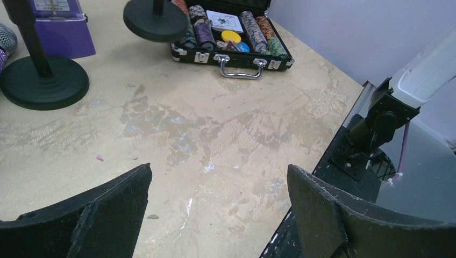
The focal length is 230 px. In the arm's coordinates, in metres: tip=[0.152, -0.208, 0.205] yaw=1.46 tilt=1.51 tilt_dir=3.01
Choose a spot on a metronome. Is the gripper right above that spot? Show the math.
Metronome: at (61, 24)
Where the gripper would land: (179, 239)
Gap right in the image ~ -0.235 m
Gap up in the image ~ 0.284 m
Image right, in the arm's axes = (cos(yaw), sin(yaw)) = (cos(1.46), sin(1.46)) = (0.111, 0.994)
Image up, in the arm's axes = (-sin(yaw), cos(yaw)) = (-0.994, 0.111)
Move = gap right * image right + gap up * image up = -0.235 * (0.111, 0.994) + 0.284 * (-0.994, 0.111) = (-0.308, -0.202) m
Goal = tip + move = (0.152, -0.208) + (-0.308, -0.202) = (-0.156, -0.410) m
Length of the move = sqrt((-0.308)**2 + (-0.202)**2) = 0.368 m
Lined up (within 0.02 m)? 0.368 >= 0.02, so no
